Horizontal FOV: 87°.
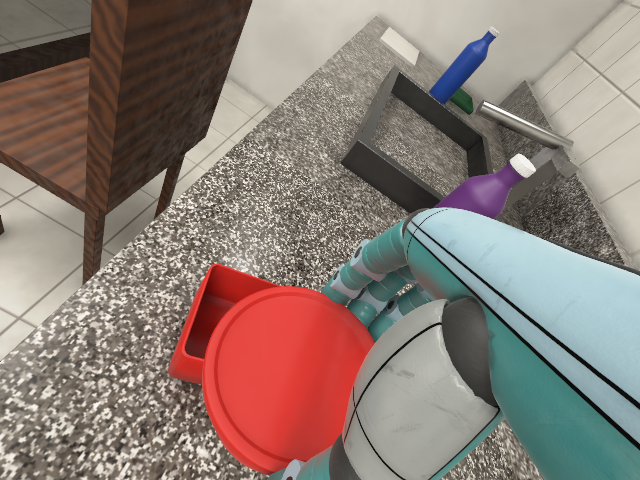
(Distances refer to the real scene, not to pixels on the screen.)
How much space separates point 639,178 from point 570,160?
11.56 inches

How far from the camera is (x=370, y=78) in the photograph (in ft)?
4.311

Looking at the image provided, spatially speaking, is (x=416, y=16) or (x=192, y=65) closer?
(x=192, y=65)

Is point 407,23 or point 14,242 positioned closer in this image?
point 14,242

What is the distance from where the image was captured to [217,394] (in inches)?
6.41

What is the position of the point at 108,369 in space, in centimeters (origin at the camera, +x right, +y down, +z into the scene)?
(-23.2, 14.2, 36.8)

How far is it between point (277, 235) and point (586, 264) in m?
0.548

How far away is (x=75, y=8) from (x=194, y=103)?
6.260 feet

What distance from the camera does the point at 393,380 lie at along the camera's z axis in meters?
0.086

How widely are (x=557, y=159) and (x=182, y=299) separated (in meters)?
1.040

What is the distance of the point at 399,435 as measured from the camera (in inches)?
3.32

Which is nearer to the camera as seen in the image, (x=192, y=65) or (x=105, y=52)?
(x=105, y=52)

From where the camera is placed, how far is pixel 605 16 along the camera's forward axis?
1.699 meters

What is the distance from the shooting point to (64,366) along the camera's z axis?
351 mm

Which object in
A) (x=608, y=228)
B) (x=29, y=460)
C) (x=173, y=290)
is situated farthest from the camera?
(x=608, y=228)

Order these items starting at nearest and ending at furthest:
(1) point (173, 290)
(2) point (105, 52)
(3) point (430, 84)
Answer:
(1) point (173, 290) → (2) point (105, 52) → (3) point (430, 84)

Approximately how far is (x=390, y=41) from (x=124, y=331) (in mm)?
1837

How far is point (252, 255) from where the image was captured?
0.552 metres

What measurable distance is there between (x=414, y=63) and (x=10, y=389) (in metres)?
1.907

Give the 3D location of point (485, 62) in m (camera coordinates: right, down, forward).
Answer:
(0.967, -1.037, 1.965)

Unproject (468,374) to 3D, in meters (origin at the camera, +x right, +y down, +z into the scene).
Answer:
(0.034, 0.031, 0.078)

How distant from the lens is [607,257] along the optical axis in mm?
876

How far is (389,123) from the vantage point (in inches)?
45.46
